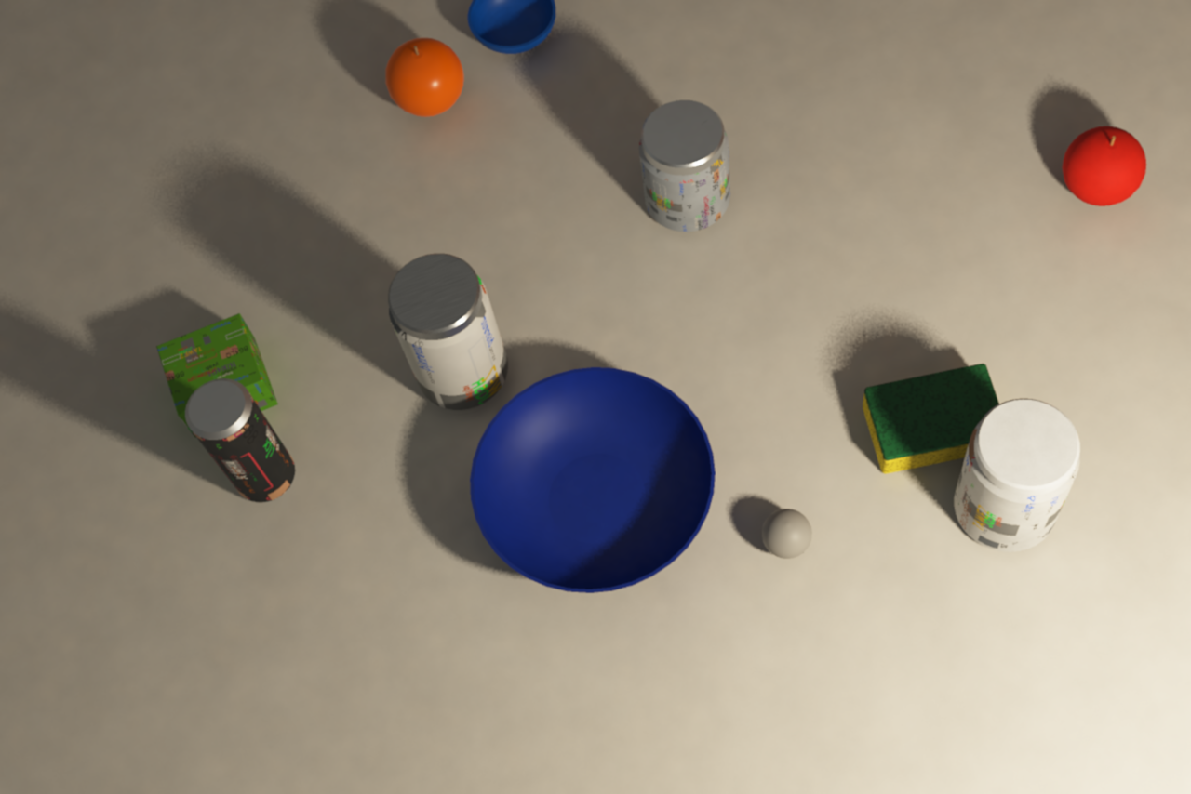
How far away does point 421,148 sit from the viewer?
1453 millimetres

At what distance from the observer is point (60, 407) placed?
1.36 metres

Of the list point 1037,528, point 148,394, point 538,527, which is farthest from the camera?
point 148,394

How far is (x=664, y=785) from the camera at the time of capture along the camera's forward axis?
1160 millimetres

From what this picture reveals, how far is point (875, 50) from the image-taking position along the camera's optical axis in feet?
4.76

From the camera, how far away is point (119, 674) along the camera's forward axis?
1.24 meters

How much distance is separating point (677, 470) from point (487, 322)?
0.20 meters

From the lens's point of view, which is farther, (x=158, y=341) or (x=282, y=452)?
(x=158, y=341)

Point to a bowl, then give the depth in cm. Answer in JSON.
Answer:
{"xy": [592, 480], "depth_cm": 127.6}

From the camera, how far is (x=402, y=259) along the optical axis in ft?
4.59

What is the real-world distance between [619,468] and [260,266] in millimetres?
396

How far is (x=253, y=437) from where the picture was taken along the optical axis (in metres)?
1.21

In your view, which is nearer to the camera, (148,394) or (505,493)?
(505,493)

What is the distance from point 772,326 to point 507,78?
1.230 ft

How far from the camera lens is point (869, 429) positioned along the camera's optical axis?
127.1 centimetres

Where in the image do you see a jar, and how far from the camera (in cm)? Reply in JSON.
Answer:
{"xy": [1016, 474], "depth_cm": 111.3}

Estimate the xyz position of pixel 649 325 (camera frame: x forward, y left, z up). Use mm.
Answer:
(1342, -47, 62)

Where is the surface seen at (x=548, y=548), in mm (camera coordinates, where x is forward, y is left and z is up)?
(1248, 38, -123)

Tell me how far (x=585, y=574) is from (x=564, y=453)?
0.375ft
